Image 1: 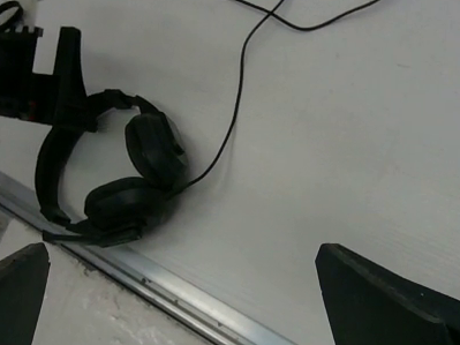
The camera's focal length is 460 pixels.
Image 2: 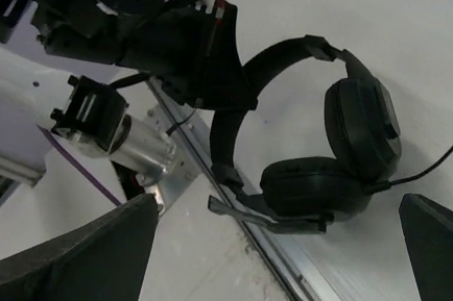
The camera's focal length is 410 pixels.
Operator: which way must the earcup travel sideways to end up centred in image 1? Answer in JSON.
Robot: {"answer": "right"}
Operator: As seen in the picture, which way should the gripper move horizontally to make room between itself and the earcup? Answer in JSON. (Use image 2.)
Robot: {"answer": "left"}
